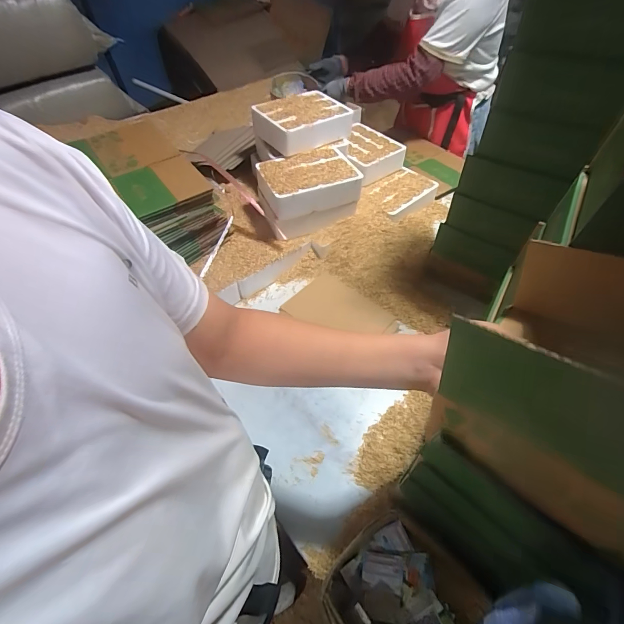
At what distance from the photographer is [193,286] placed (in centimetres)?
37.3

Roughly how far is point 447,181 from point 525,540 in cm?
121.0

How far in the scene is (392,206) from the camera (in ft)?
3.60

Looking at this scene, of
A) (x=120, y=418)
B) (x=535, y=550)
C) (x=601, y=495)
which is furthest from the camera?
(x=535, y=550)

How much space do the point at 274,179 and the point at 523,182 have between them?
573mm

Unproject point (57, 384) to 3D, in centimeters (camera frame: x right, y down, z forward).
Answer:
(-14.1, 4.0, 19.6)

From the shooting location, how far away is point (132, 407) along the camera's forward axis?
247mm

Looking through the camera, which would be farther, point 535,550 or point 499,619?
point 535,550

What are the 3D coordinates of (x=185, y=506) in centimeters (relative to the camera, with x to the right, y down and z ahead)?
(-9.6, 14.8, 27.0)

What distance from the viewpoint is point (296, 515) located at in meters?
0.64

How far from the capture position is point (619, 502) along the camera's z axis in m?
0.27

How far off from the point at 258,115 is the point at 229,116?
57.7 cm

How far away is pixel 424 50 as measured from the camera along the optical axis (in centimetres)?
114.6

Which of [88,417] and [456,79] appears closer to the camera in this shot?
[88,417]

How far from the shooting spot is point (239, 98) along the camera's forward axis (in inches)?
61.14

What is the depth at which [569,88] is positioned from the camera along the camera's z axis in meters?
0.56

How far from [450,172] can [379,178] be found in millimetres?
332

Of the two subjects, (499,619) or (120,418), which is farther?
(499,619)

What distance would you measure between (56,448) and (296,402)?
60.9 cm

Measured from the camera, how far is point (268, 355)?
0.42 meters

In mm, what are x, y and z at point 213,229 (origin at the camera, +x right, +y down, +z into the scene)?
(-257, -217, 925)

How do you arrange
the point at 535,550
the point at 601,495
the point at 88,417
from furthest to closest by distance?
the point at 535,550 > the point at 601,495 > the point at 88,417

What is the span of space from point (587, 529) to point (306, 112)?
3.522 ft
